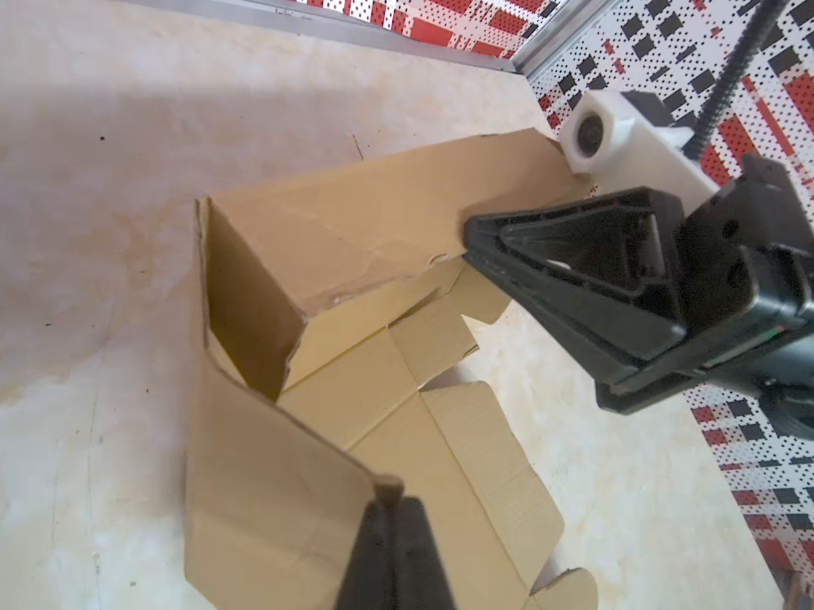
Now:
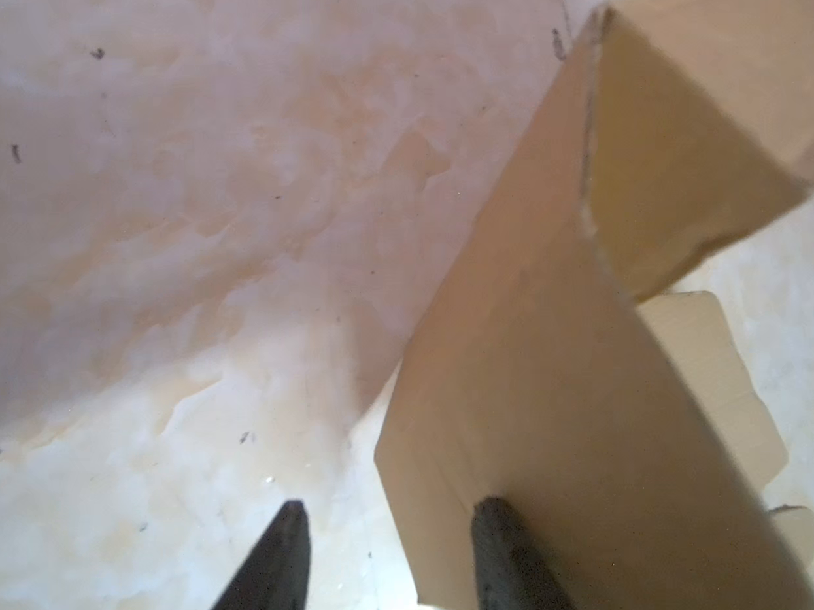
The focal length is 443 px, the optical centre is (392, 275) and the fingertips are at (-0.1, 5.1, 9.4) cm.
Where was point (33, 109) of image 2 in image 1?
out of view
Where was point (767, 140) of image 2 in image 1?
[288, 285]
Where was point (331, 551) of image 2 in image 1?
out of view
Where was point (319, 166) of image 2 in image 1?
[99, 294]
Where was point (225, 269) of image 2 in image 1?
out of view
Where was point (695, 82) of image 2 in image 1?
[251, 248]
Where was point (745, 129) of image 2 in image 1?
[275, 279]
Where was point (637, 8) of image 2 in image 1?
[236, 197]
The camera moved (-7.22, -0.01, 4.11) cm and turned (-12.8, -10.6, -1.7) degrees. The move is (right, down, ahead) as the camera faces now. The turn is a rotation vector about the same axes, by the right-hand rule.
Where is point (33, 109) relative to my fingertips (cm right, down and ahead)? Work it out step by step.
In image 1: out of view, so can't triangulate
Depth by eye ≈ 16.2 cm
Right of the camera ≈ -13.2 cm
Down from the camera ≈ -5.7 cm
From the fingertips = (right, down, depth) - fingertips = (-13.2, -5.7, 16.2) - (-0.1, 5.1, 9.4) = (-13.1, -10.8, 6.8) cm
Would closing now pinch that exact spot? no
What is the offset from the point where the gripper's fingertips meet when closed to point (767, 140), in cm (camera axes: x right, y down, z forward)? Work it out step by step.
In image 1: (288, 285)
Lens distortion: small
Without the rotation = (288, 285) rotated by (12.8, 10.6, 1.7) degrees = (372, 184)
Parallax in x = 372 - 767 = -395 px
Pixels from centre = 372 - 392 = -20 px
Depth = (focal length · move right - pixels from centre · move ahead) / parallax = (443 · (-7.22) - (-20) · 4.11) / (-395) = (-3198.46 - (-82.2)) / (-395) = -3116.26 / (-395) = 7.9 cm
Right of the camera = (x - centre x) · depth / focal length = (767 - 392) · 7.9 / 443 = 6.7 cm
Down from the camera = (y - centre y) · depth / focal length = (140 - 275) · 7.9 / 443 = -2.4 cm
From the fingertips = (right, down, depth) - fingertips = (6.7, -2.4, 7.9) - (-0.1, 5.1, 9.4) = (6.8, -7.5, -1.5) cm
Would closing now pinch that exact spot? no
